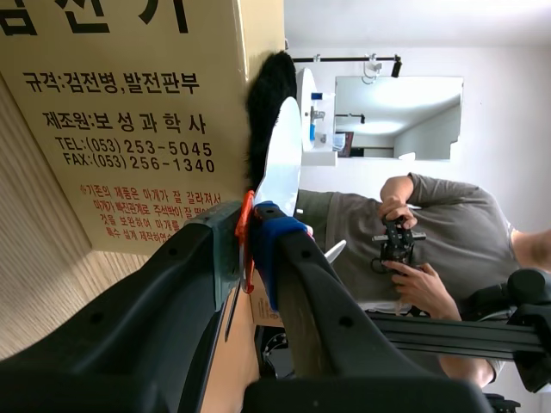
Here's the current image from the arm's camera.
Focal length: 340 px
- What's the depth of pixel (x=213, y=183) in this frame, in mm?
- 147 mm
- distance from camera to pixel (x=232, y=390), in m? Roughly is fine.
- 0.52 m
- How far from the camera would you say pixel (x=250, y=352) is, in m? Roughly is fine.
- 0.66 m
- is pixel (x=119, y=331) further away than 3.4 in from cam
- nope
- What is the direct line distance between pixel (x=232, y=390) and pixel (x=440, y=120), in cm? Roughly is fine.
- 258 cm
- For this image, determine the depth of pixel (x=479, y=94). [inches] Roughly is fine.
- 93 in
